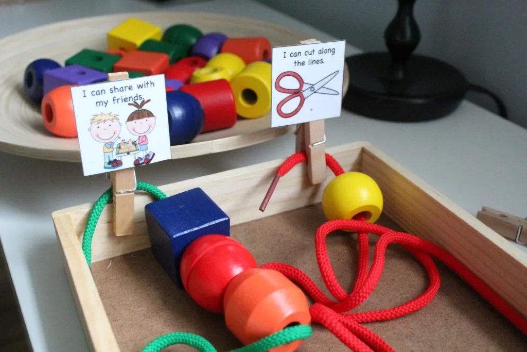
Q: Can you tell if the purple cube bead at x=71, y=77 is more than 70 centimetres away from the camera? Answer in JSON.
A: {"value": false}
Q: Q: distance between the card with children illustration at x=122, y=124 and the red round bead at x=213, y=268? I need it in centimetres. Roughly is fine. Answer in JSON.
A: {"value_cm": 7}
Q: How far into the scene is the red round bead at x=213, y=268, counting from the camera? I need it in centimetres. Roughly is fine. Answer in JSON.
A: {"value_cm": 32}
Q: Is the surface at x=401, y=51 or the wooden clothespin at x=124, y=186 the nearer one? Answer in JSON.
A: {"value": "wooden clothespin at x=124, y=186"}
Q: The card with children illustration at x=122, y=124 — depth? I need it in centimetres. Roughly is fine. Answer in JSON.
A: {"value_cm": 33}
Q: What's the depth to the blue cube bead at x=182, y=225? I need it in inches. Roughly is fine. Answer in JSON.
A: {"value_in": 13}
